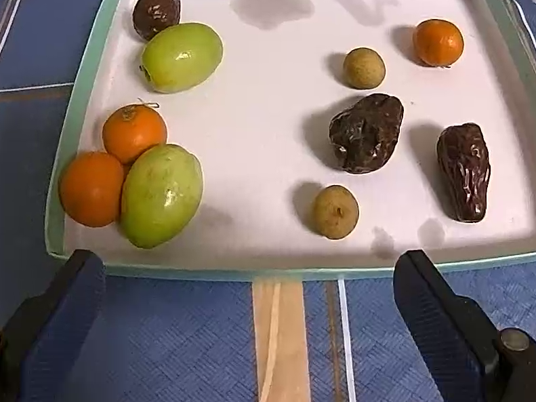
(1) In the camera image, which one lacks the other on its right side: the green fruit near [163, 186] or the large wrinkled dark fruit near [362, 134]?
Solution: the large wrinkled dark fruit
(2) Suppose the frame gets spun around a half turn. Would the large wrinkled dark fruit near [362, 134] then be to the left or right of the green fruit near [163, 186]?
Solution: left
